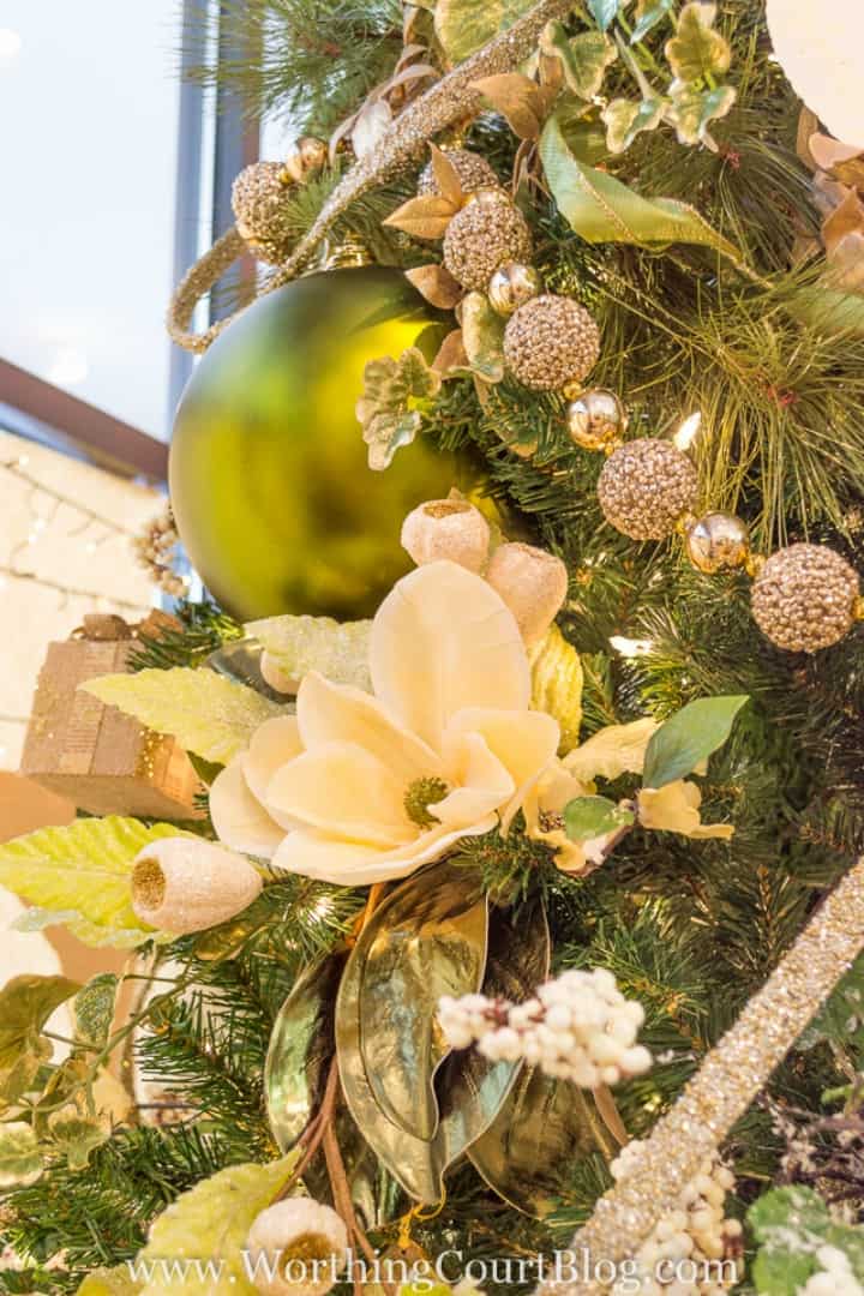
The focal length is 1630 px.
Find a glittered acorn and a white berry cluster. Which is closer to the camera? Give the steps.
Glittered acorn: at (191, 886), depth ≈ 64.2 cm
White berry cluster: at (555, 1027), depth ≈ 51.9 cm
Compare the depths: 51.9 < 64.2
Closer to the camera: white berry cluster
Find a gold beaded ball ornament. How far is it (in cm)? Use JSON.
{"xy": [648, 489], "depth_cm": 70.4}
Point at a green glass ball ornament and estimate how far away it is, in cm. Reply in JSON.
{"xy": [303, 451], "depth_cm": 77.8}
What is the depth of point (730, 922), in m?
0.74
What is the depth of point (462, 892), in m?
0.69
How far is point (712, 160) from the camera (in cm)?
78.7
